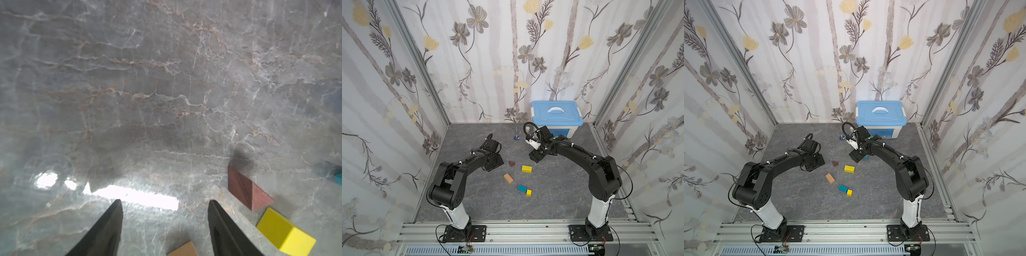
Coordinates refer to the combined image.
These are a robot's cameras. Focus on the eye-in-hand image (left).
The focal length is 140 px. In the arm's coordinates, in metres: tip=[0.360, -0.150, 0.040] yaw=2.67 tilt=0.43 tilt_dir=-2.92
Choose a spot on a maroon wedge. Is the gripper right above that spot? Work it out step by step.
Maroon wedge: pixel (245, 190)
Where the gripper would land: (151, 182)
Gap right in the image: about 0.082 m
Gap up in the image: about -0.012 m
Image right, in the arm's axes = (cos(yaw), sin(yaw)) = (cos(2.67), sin(2.67)) = (-0.891, 0.454)
Image up, in the arm's axes = (-sin(yaw), cos(yaw)) = (-0.454, -0.891)
Move = gap right * image right + gap up * image up = 0.082 * (-0.891, 0.454) + (-0.012) * (-0.454, -0.891) = (-0.068, 0.048) m
Goal = tip + move = (0.360, -0.150) + (-0.068, 0.048) = (0.292, -0.102) m
Distance to move = sqrt((-0.068)^2 + 0.048^2) = 0.083 m
Lined up (within 0.02 m)? 0.083 >= 0.02, so no
